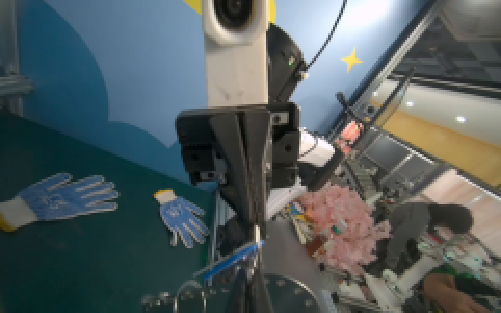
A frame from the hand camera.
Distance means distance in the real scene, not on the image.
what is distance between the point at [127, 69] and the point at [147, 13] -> About 15.7 cm apart.
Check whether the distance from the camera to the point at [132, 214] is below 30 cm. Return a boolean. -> false
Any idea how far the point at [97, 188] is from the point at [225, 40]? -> Around 58.2 cm.
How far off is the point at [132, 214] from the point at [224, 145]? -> Just about 51.5 cm.
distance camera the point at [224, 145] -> Approximately 11.2 cm.
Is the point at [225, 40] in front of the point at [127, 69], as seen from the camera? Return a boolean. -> true
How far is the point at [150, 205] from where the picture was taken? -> About 55.6 cm from the camera.
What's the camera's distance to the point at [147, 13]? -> The depth is 48.0 cm.
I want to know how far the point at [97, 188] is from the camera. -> Somewhere near 49.8 cm.
